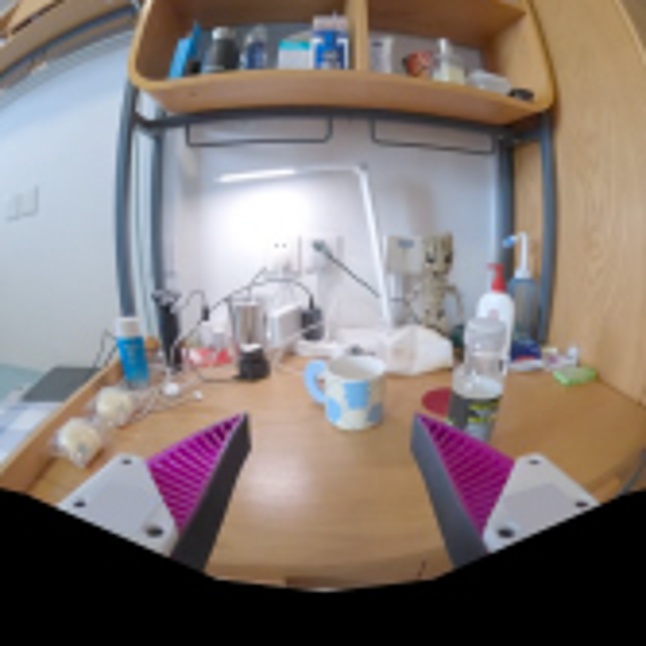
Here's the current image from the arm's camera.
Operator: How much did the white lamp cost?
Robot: The photo doesn't show the lamp's price, so I can't tell.
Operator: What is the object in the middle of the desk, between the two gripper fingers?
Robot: A mug with light blue patches
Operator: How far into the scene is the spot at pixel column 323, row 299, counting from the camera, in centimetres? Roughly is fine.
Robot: About 80 centimetres.
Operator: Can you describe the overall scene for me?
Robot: A wooden desk stands against a white wall, with a mug, bottles, cables and other small items spread across it. A lit lamp brightens the wall, and a wooden shelf above holds more containers. Two gripper fingers with purple ribbed inner surfaces reach in from the bottom of the view.
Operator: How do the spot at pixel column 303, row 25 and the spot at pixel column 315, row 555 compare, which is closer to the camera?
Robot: The spot at pixel column 315, row 555.
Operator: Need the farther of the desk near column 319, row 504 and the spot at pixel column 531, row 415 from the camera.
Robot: The spot at pixel column 531, row 415.
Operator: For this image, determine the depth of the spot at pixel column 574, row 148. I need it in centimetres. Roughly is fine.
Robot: About 47 centimetres.
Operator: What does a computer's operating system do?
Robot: It manages the computer's hardware and lets other programs run and share its resources.
